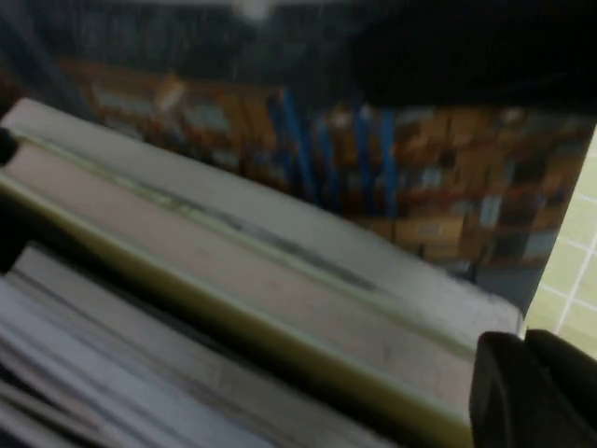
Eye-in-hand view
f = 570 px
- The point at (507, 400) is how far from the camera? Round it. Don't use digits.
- Nine centimetres.
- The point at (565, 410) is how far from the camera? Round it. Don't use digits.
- Eight centimetres.
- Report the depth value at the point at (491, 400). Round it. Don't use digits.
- Ten centimetres.
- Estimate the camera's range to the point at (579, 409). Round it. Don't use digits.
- Nine centimetres.
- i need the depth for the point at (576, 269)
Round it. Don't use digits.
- Forty-nine centimetres.
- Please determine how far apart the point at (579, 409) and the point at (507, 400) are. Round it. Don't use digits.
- One centimetre.
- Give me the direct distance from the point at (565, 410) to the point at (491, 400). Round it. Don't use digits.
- Two centimetres.
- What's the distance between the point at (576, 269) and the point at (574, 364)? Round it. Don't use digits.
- Forty-three centimetres.
